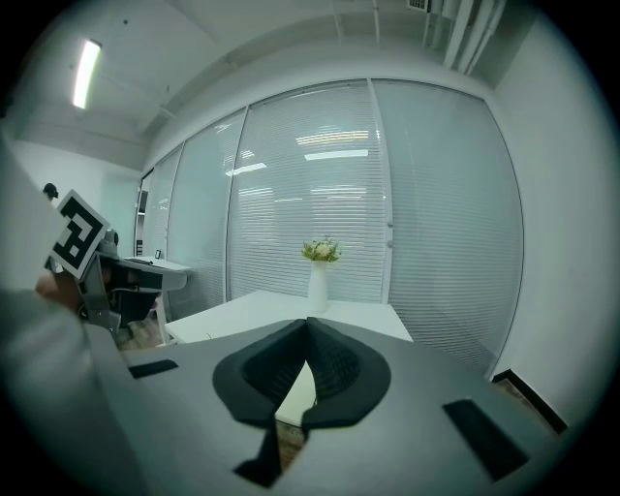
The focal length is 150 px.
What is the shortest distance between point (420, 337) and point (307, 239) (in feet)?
2.856

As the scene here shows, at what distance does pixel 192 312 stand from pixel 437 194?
217.1 cm

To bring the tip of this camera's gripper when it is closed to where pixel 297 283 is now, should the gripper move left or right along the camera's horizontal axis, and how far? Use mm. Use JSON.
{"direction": "left", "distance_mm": 66}

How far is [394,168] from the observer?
70.5cm

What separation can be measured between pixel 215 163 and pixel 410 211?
5.121ft

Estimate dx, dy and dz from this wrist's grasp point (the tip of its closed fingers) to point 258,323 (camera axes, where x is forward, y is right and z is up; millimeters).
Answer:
(373, -183, -231)

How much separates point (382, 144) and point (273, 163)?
70.7 cm

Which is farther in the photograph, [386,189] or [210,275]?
[210,275]

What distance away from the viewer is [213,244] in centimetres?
104.4

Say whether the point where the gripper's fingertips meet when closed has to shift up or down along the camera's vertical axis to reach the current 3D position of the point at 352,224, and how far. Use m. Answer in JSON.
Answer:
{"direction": "up", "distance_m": 0.166}

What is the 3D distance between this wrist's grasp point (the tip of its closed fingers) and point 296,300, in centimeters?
67.6

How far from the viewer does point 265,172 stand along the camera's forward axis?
0.927 metres

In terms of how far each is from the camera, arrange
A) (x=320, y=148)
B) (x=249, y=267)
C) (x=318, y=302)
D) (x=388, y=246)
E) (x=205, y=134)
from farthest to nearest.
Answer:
(x=205, y=134), (x=249, y=267), (x=320, y=148), (x=388, y=246), (x=318, y=302)

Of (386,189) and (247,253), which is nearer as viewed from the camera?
(386,189)

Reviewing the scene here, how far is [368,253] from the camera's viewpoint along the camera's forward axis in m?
0.736

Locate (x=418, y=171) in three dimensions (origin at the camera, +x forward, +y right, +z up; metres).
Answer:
(0.664, 0.614, 0.415)

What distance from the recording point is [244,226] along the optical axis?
3.144 feet

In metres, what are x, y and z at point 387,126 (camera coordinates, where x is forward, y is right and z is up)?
(0.711, 0.492, 0.754)

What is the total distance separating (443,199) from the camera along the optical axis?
24.60 inches

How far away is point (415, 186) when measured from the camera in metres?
0.673

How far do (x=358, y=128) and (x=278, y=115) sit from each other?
2.158 ft

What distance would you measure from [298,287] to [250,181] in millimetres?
803

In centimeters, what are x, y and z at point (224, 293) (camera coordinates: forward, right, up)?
(97.3, -64.3, -35.8)

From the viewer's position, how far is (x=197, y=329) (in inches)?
14.45

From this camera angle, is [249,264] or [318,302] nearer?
[318,302]

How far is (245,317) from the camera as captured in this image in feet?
1.684

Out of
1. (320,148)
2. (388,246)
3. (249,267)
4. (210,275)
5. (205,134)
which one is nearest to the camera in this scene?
(388,246)
